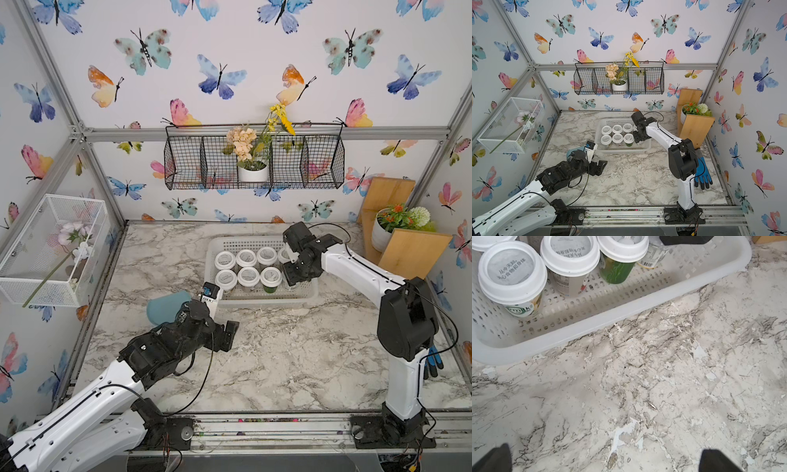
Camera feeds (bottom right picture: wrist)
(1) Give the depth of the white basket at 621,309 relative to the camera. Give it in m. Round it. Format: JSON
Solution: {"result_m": 0.21}
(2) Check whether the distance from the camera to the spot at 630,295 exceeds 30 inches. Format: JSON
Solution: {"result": false}
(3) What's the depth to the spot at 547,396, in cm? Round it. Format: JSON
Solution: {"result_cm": 27}
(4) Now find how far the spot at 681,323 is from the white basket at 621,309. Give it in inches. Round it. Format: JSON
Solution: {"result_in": 7}
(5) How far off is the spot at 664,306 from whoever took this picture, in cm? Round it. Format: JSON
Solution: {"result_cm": 36}
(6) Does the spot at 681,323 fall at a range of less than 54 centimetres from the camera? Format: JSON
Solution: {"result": true}
